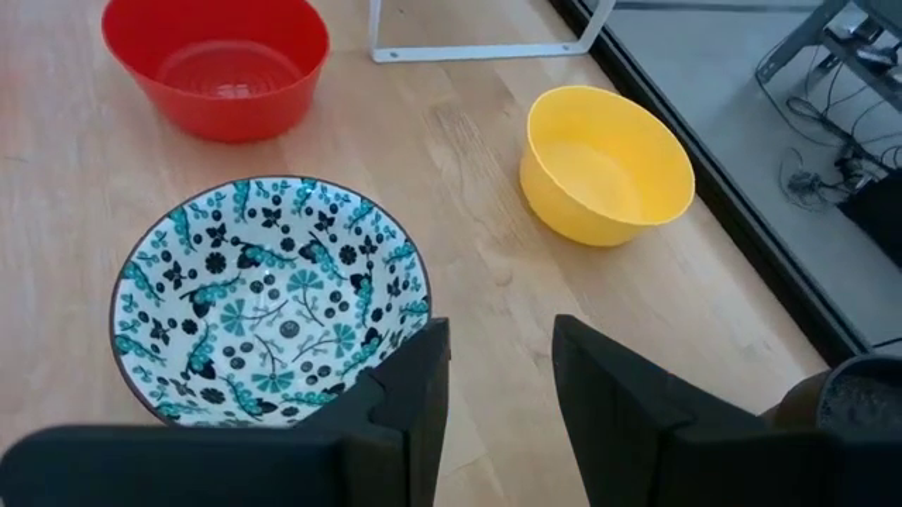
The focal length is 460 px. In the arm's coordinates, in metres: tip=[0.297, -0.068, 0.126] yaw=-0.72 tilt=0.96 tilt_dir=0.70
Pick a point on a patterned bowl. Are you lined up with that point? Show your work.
Patterned bowl: pixel (271, 293)
Where the gripper would land, going straight down: (414, 447)
Gap right in the image ~ -0.078 m
Gap up in the image ~ 0.066 m
Image right, in the arm's axes = (cos(yaw), sin(yaw)) = (cos(-0.72), sin(-0.72)) = (0.752, -0.659)
Image up, in the arm's axes = (-sin(yaw), cos(yaw)) = (0.659, 0.752)
Move = gap right * image right + gap up * image up = -0.078 * (0.752, -0.659) + 0.066 * (0.659, 0.752) = (-0.015, 0.101) m
Target = tip + move = (0.297, -0.068) + (-0.015, 0.101) = (0.282, 0.033) m
Distance to move = sqrt((-0.015)**2 + 0.101**2) = 0.102 m
Lined up (within 0.02 m)? 0.102 >= 0.02, so no
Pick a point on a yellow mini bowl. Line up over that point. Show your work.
Yellow mini bowl: pixel (606, 168)
Where the gripper would land, going straight down: (414, 447)
Gap right in the image ~ 0.137 m
Gap up in the image ~ 0.205 m
Image right, in the arm's axes = (cos(yaw), sin(yaw)) = (cos(-0.72), sin(-0.72)) = (0.752, -0.659)
Image up, in the arm's axes = (-sin(yaw), cos(yaw)) = (0.659, 0.752)
Move = gap right * image right + gap up * image up = 0.137 * (0.752, -0.659) + 0.205 * (0.659, 0.752) = (0.238, 0.064) m
Target = tip + move = (0.297, -0.068) + (0.238, 0.064) = (0.535, -0.004) m
Distance to move = sqrt(0.238**2 + 0.064**2) = 0.246 m
Lined up already (within 0.02 m)? 0.246 >= 0.02, so no
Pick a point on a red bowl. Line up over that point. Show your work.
Red bowl: pixel (223, 57)
Where the gripper would land, going straight down: (414, 447)
Gap right in the image ~ -0.148 m
Gap up in the image ~ 0.244 m
Image right, in the arm's axes = (cos(yaw), sin(yaw)) = (cos(-0.72), sin(-0.72)) = (0.752, -0.659)
Image up, in the arm's axes = (-sin(yaw), cos(yaw)) = (0.659, 0.752)
Move = gap right * image right + gap up * image up = -0.148 * (0.752, -0.659) + 0.244 * (0.659, 0.752) = (0.050, 0.281) m
Target = tip + move = (0.297, -0.068) + (0.050, 0.281) = (0.347, 0.213) m
Distance to move = sqrt(0.050**2 + 0.281**2) = 0.285 m
Lined up already (within 0.02 m)? 0.285 >= 0.02, so no
